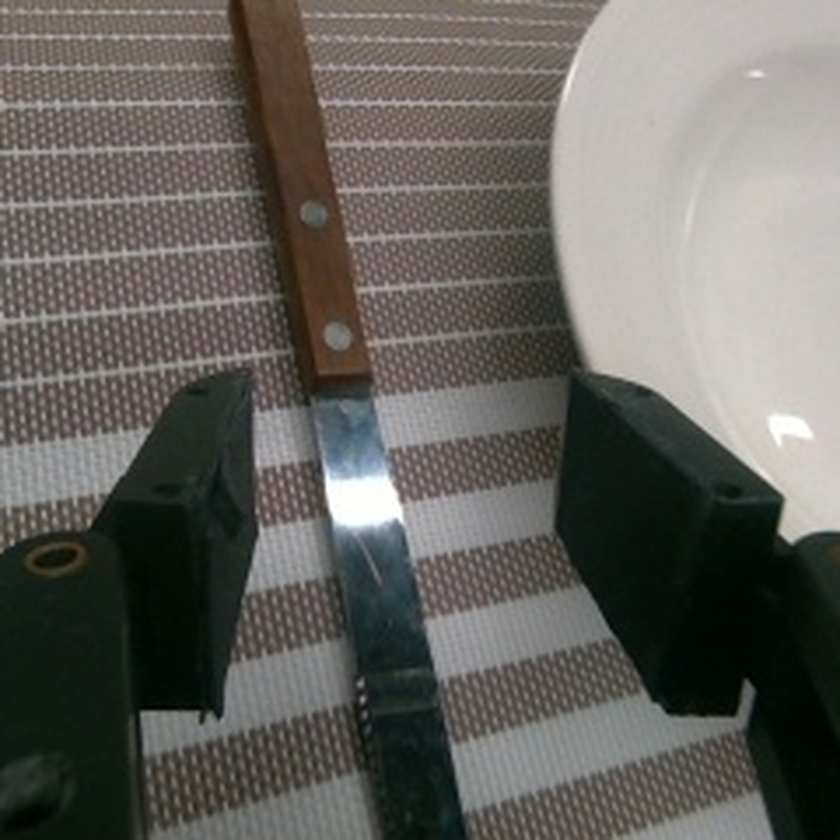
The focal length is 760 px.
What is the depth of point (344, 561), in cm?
14.3
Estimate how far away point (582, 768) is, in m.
0.141
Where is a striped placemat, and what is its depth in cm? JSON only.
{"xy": [50, 267], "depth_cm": 15.2}
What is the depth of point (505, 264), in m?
0.178
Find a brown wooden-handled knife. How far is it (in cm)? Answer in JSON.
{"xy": [407, 743], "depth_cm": 13.5}
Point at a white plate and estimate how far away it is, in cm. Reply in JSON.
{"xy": [813, 148], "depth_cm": 19.6}
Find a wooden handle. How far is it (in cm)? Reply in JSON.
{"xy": [309, 229], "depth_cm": 15.8}
